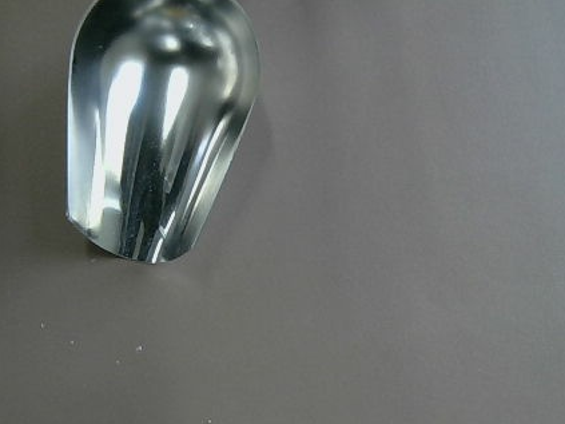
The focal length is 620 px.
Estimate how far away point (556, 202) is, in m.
0.348
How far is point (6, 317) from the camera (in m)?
0.334
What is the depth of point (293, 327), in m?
0.336
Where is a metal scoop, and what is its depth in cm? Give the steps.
Location: (162, 114)
Opposite edges: (68, 88), (257, 88)
Size in pixels = 257 - 68 = 189 px
Actual size ≈ 9.9 cm
Depth = focal length * actual size / size in pixels = 620 * 9.9 / 189 = 32.5 cm
